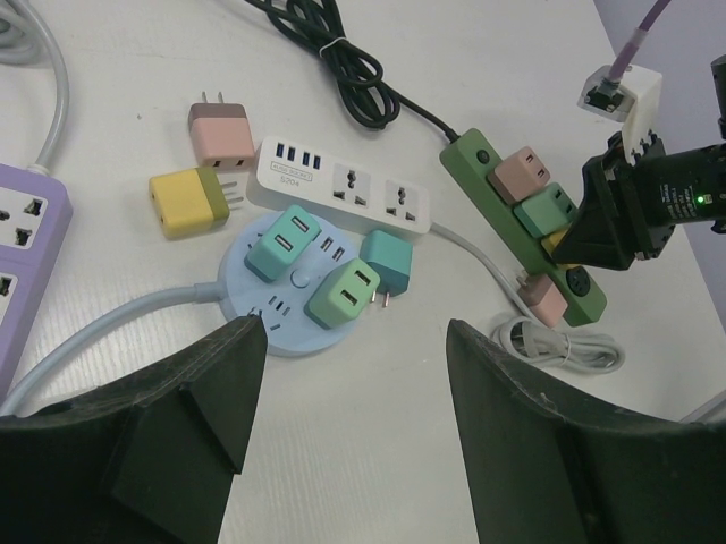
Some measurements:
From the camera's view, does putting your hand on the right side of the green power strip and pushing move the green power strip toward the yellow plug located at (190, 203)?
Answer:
yes
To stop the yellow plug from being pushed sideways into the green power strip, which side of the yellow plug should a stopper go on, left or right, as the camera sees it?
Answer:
right
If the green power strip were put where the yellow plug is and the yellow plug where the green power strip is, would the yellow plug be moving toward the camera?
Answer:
no
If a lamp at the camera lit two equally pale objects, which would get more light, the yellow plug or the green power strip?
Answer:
the yellow plug
